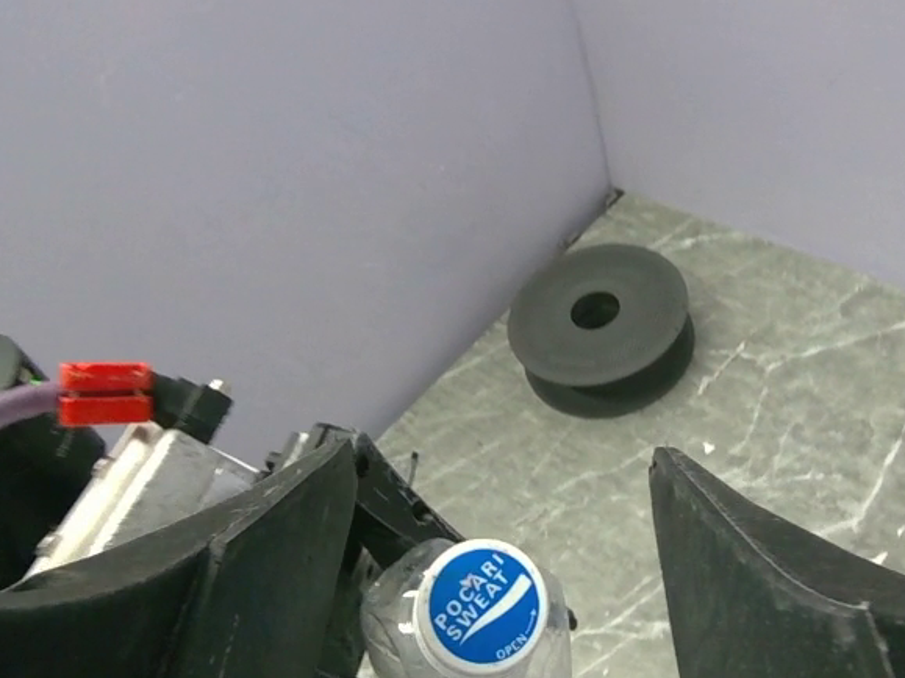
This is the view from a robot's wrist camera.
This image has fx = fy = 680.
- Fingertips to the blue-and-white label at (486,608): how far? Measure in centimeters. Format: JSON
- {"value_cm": 3.4}
